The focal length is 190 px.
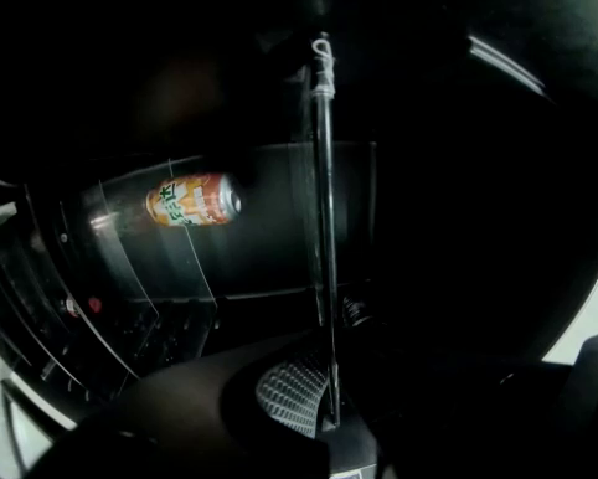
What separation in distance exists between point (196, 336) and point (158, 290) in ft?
0.456

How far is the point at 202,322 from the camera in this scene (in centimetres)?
32.2

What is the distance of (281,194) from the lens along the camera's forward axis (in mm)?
281

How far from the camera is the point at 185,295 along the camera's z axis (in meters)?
0.354

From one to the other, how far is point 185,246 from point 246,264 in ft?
0.368

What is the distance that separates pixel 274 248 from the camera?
0.316 meters

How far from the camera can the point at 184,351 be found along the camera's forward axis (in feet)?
0.899

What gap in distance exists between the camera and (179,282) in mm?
338

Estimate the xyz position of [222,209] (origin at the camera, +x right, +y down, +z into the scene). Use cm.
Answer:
(-8.6, -3.3, 20.5)

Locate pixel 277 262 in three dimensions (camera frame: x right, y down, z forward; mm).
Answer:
(-38, 40, 325)

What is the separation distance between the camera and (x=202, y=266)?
32.7cm

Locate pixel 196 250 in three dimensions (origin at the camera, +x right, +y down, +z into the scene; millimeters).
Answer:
(-180, 19, 315)

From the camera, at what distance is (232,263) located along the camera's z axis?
0.326 metres

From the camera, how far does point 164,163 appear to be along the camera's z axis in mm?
261
